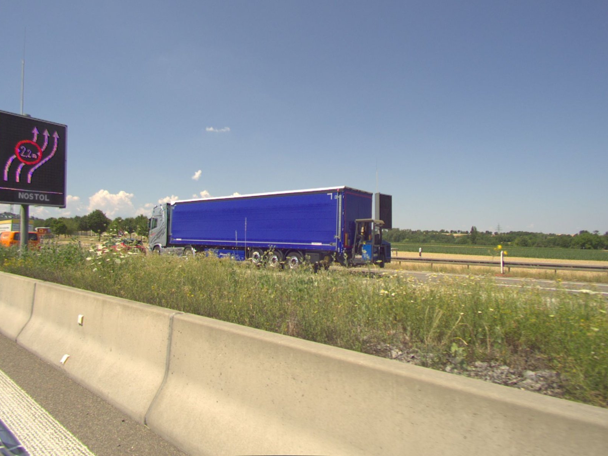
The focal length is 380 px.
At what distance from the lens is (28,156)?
10372 mm

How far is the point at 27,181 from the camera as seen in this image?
10.4 metres

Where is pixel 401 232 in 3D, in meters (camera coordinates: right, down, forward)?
(3.75, 0.16, 14.78)

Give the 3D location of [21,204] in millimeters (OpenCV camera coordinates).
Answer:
(-7908, -642, 10250)

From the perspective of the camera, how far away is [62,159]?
11.2m

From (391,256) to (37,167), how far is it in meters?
12.5

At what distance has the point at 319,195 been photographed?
56.6 feet

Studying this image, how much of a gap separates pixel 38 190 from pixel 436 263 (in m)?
19.5

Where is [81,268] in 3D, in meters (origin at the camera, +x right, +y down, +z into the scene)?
(-4.72, 0.84, 7.84)

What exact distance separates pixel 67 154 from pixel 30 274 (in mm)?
6128

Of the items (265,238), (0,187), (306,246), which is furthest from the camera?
(265,238)

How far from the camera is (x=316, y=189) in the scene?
17.3 metres

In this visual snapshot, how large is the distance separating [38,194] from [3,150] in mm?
1388

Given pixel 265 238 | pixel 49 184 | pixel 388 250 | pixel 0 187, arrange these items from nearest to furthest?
pixel 0 187
pixel 49 184
pixel 388 250
pixel 265 238

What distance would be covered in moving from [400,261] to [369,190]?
3.20 meters

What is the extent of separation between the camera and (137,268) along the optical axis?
238 inches

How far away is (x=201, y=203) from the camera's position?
74.6 ft

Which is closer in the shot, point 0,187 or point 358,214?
point 0,187

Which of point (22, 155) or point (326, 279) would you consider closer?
point (22, 155)

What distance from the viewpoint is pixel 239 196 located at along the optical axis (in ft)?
68.0

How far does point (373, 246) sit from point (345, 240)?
3.89ft

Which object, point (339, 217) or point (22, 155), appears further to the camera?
point (339, 217)

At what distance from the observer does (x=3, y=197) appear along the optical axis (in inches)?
389
